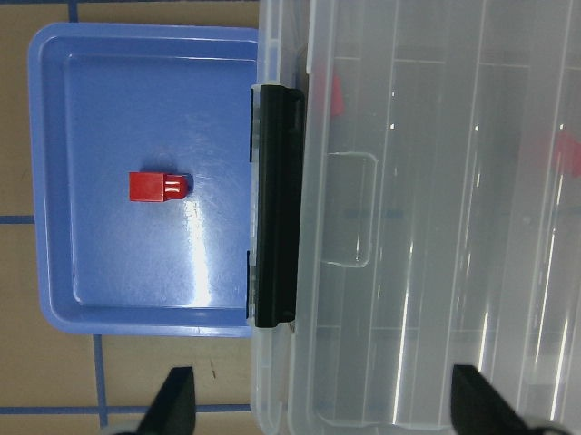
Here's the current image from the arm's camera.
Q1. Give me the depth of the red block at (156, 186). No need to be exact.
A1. Around 44 cm.

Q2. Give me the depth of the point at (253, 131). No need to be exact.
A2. Around 31 cm.

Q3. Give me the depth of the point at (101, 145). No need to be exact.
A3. Around 46 cm.

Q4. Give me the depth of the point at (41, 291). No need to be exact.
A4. Around 46 cm.

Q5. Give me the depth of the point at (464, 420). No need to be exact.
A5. Around 13 cm.

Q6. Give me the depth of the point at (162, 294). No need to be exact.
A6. Around 48 cm.

